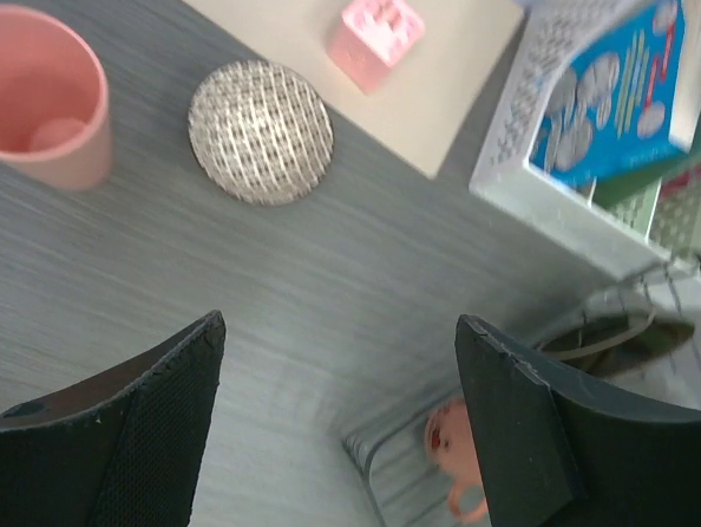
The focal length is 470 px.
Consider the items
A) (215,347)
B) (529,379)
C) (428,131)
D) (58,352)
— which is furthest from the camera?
(428,131)

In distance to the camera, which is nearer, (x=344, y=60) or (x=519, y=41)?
(x=344, y=60)

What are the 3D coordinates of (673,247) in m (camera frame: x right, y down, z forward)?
(0.367, -0.018, 0.518)

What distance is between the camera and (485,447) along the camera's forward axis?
12.2 centimetres

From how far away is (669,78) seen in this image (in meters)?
0.334

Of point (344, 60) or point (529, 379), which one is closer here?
point (529, 379)

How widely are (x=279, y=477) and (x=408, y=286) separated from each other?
8.38 inches

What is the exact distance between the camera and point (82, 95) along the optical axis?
1.103 feet

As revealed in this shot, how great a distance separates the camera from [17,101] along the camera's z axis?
1.043ft

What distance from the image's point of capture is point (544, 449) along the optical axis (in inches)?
3.41

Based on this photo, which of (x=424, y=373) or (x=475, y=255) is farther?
(x=475, y=255)

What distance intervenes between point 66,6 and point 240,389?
351 millimetres

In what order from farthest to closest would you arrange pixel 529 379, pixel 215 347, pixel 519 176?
pixel 519 176 → pixel 215 347 → pixel 529 379

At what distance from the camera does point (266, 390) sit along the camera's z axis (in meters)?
0.406

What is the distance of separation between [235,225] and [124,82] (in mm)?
151

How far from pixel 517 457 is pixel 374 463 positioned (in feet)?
1.192

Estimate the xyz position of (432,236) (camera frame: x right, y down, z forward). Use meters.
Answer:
(0.084, -0.027, 0.477)

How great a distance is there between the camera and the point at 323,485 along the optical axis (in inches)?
16.31

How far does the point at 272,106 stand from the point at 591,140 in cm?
27.4

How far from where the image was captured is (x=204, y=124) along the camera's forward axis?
0.358 m

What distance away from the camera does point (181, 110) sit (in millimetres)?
406

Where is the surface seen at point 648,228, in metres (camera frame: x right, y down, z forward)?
(0.302, -0.035, 0.463)

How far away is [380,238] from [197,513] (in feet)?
0.950
